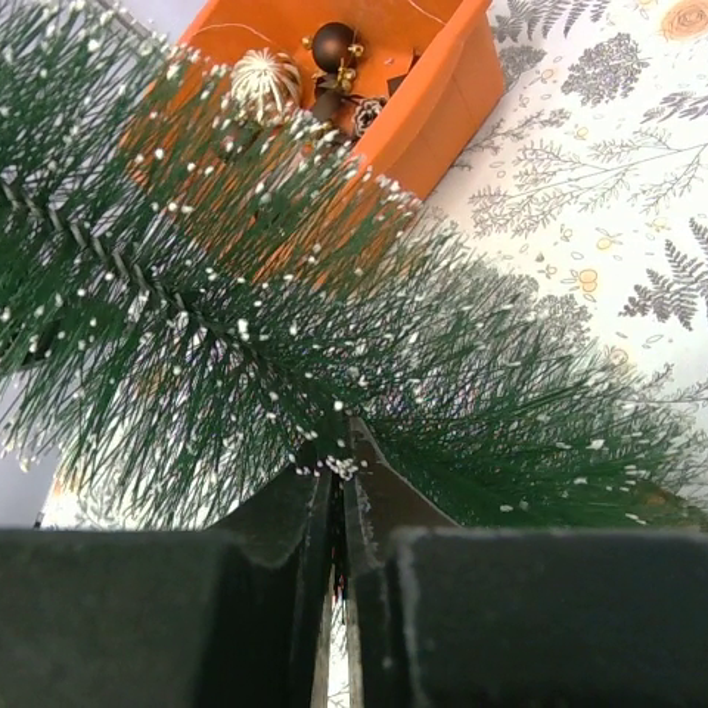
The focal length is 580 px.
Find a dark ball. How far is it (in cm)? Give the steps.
Location: (332, 40)
Edges: (311, 47), (348, 47)
Apparent span = 348 - 311 = 37 px
True span ~ 3.8 cm
Distance = focal length * true span / apparent span = 580 * 3.8 / 37 = 59.6 cm
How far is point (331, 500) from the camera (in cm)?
9.4
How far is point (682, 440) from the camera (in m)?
0.305
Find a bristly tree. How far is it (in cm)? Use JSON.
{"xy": [185, 286], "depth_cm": 13.6}
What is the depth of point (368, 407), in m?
0.156
